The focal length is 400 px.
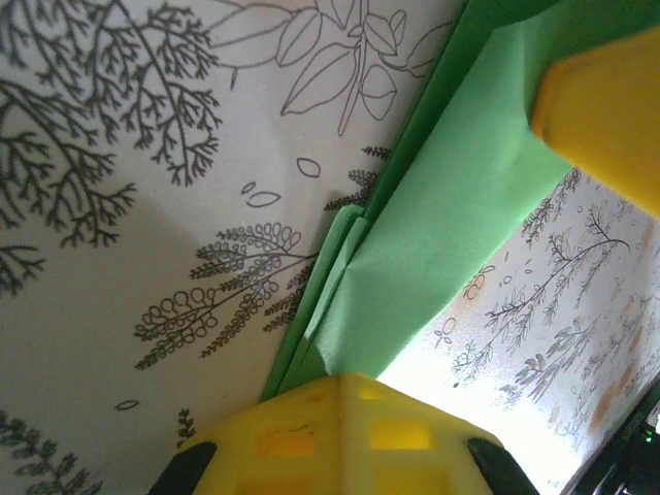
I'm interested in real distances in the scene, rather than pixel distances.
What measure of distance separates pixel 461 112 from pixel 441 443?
6.0 centimetres

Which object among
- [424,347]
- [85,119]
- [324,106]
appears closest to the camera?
[85,119]

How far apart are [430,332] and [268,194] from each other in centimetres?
6.8

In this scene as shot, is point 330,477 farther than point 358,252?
No

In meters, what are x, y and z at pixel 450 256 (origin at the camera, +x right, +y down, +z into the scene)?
(0.026, 0.002, 0.089)

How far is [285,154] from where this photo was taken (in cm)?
6.8

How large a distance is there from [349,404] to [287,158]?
46 mm

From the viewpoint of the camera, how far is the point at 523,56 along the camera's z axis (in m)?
0.073

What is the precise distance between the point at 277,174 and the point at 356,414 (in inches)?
1.74

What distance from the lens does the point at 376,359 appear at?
9.5 centimetres

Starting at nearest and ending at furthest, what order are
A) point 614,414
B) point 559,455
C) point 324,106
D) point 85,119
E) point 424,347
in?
point 85,119 < point 324,106 < point 424,347 < point 559,455 < point 614,414

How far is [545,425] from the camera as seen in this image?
0.212 meters

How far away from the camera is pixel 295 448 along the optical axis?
0.236 feet

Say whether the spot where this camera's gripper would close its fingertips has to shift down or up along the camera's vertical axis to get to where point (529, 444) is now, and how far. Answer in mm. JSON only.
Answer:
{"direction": "down", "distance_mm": 67}

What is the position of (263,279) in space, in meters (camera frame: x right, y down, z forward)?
(-0.013, 0.006, 0.073)

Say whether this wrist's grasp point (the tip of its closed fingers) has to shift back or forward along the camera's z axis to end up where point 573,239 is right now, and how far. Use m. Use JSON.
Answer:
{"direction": "forward", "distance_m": 0.066}

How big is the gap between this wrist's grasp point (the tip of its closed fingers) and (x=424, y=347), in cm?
3.2

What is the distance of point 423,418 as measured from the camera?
0.070m

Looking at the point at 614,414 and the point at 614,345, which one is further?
the point at 614,414

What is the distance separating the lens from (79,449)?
61 millimetres

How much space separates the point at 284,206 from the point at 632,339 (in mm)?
320

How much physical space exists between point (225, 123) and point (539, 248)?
12.3 cm

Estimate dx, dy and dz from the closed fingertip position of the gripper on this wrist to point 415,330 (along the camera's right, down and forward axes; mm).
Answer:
(18, -15, 1)

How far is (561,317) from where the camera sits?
17.8 cm

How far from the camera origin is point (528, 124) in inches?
3.09

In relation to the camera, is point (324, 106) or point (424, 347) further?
point (424, 347)

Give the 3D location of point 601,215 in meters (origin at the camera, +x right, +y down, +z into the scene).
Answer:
(0.116, -0.014, 0.172)
